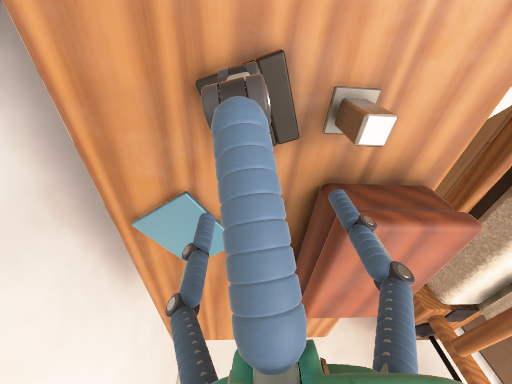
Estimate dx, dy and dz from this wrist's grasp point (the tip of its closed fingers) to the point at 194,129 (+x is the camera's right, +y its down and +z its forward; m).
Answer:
(-0.076, -0.056, 0.056)

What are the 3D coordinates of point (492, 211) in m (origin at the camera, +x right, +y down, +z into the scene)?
(1.241, 0.102, 1.079)

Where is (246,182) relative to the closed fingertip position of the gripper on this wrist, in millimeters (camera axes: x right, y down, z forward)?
(-9, 12, -130)

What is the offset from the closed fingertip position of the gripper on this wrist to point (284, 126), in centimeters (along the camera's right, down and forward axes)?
(2.3, -5.5, 4.0)

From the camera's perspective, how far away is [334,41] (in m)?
0.188

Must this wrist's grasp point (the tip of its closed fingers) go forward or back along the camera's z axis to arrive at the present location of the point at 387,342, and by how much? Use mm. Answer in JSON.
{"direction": "back", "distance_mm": 85}

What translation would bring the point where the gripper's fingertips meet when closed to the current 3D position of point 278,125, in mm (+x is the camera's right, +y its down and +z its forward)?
(17, -55, 39)

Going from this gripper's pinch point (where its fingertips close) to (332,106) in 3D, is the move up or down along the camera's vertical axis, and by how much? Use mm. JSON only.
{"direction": "up", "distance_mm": 77}

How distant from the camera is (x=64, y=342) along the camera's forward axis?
0.518 metres

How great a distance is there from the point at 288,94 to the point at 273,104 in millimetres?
17

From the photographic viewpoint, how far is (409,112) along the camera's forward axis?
0.756 feet

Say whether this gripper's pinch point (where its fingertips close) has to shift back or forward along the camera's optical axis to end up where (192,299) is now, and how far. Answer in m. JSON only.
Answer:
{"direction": "back", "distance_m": 0.039}

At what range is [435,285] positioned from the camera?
1378 millimetres

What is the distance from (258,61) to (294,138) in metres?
0.082

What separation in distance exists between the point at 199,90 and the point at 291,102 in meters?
0.088

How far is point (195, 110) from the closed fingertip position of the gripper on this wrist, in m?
0.111

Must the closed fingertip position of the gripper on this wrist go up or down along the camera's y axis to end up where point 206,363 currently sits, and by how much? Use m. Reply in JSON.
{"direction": "down", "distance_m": 0.096}

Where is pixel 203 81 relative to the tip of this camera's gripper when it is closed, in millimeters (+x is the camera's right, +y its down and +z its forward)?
(-54, -87, 12)

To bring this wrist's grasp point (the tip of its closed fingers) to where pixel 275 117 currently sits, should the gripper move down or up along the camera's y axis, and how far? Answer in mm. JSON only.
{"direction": "up", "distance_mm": 62}

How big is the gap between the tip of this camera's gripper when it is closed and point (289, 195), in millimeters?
128
